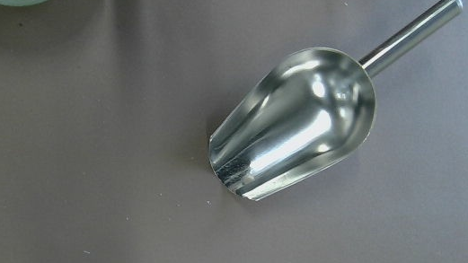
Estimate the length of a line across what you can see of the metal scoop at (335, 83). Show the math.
Real size: about 8.7 cm
Endpoints: (304, 50), (372, 124)
Size in the image = sqrt((372 - 304)^2 + (124 - 50)^2) = 100 px
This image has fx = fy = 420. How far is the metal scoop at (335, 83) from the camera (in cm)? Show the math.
Depth = focal length * real size / size in the image = 420 * 8.7 / 100 = 36.5 cm
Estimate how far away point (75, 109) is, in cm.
37.9
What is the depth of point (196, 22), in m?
0.385
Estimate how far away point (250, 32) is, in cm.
38.7
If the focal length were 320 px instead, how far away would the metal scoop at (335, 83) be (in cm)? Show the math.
Depth = focal length * real size / size in the image = 320 * 8.7 / 100 = 27.8 cm
